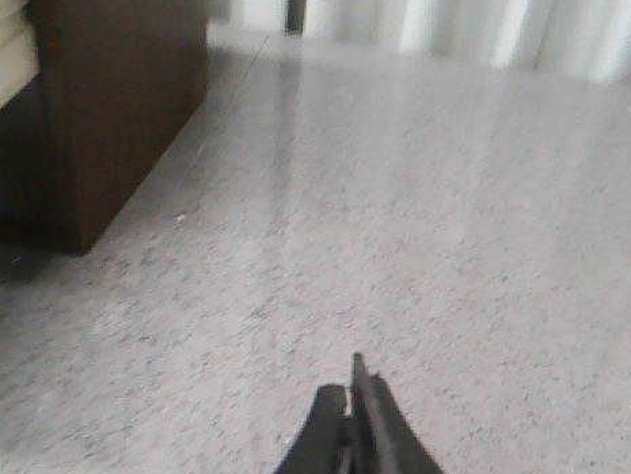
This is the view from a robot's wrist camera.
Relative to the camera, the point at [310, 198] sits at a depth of 49.5 centimetres.
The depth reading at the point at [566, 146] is 62.4 centimetres.
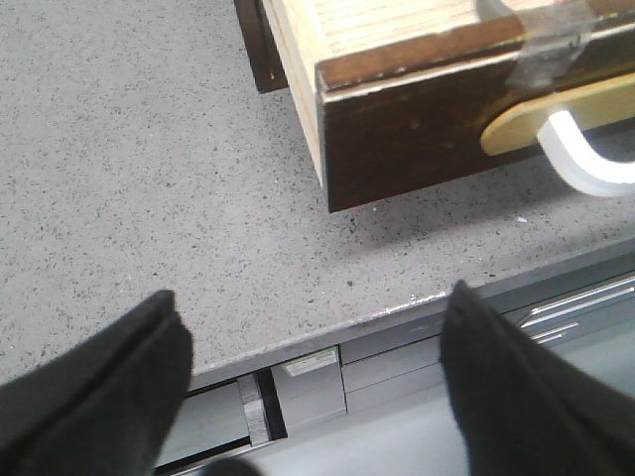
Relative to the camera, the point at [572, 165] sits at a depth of 15.5 centimetres.
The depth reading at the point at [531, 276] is 30.1 centimetres.
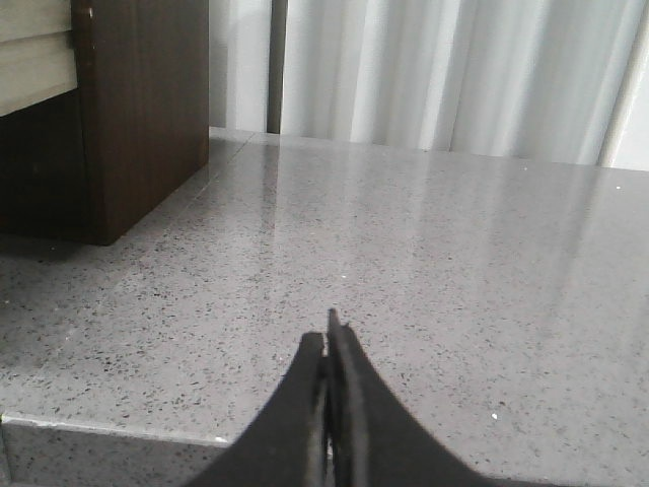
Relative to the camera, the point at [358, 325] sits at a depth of 30.7 centimetres.
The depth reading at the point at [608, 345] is 31.3 centimetres.
